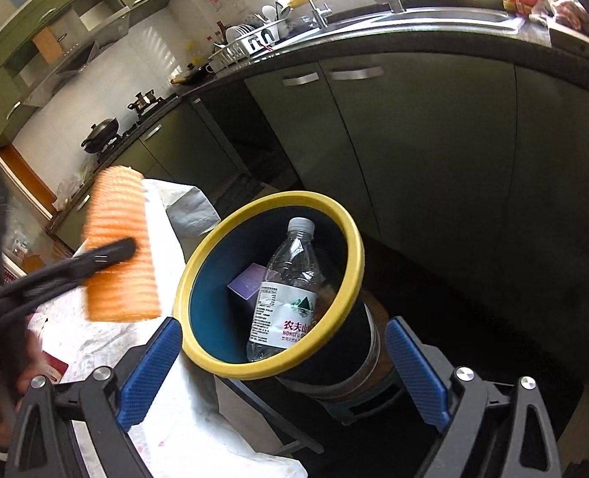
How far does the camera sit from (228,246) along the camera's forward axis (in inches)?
13.96

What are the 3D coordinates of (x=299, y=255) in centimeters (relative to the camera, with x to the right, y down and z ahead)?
(0.6, 1.9, 29.0)

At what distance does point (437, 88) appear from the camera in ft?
1.015

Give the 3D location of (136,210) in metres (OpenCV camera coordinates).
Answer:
(-0.124, -0.024, 0.175)

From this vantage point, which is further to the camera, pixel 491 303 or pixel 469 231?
pixel 491 303

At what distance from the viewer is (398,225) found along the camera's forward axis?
72.7cm

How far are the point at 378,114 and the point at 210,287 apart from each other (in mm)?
448

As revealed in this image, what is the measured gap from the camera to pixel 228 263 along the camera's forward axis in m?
0.361

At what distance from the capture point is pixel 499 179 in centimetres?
32.7

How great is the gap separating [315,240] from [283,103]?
55.4cm

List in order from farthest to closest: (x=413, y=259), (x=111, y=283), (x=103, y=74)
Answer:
(x=103, y=74)
(x=413, y=259)
(x=111, y=283)

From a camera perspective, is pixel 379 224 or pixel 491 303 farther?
pixel 379 224

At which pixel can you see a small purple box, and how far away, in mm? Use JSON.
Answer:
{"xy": [247, 288], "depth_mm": 327}

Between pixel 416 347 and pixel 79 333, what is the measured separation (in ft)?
1.431

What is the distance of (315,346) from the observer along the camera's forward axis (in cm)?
18.6

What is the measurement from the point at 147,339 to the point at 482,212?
0.580 meters

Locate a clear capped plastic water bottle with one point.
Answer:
(286, 290)

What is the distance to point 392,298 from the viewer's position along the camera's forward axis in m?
0.821

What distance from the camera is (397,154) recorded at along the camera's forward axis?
511 mm
